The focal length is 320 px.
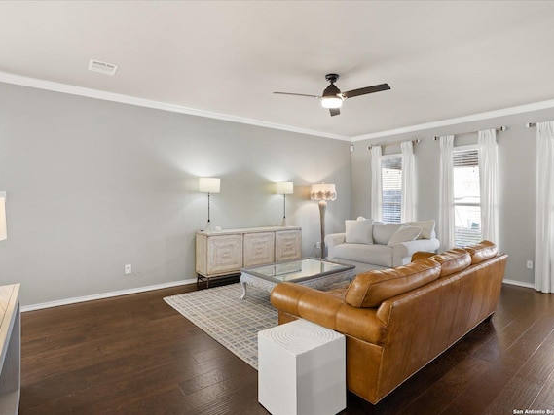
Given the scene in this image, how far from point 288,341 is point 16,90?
412 cm

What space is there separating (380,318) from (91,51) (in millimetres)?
3375

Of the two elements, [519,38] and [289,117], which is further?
[289,117]

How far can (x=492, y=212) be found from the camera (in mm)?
4916

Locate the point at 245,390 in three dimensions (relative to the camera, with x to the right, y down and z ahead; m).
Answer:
(-0.21, 1.24, 2.16)

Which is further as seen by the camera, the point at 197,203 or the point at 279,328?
the point at 197,203

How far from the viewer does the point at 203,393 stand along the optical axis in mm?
2148

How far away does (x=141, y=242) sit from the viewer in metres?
4.52

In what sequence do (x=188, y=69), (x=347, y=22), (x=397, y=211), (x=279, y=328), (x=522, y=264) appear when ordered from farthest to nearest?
1. (x=397, y=211)
2. (x=522, y=264)
3. (x=188, y=69)
4. (x=347, y=22)
5. (x=279, y=328)

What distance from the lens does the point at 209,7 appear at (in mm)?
2320

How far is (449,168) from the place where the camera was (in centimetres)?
545

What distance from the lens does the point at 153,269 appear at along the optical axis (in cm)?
463

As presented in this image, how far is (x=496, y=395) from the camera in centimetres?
205

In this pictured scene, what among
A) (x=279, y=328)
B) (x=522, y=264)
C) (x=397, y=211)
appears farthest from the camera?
(x=397, y=211)

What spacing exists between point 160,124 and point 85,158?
1.10 metres

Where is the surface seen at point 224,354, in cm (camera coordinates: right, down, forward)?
(-44, 123, 267)

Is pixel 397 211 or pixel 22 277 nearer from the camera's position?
pixel 22 277

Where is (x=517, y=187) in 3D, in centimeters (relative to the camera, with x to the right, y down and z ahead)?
(369, -31, 476)

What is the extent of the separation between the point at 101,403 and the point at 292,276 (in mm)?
2105

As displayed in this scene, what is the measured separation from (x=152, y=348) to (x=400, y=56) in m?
3.56

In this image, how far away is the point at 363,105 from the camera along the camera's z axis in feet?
15.3

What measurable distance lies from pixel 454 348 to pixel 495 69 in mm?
2898

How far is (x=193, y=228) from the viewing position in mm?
4998
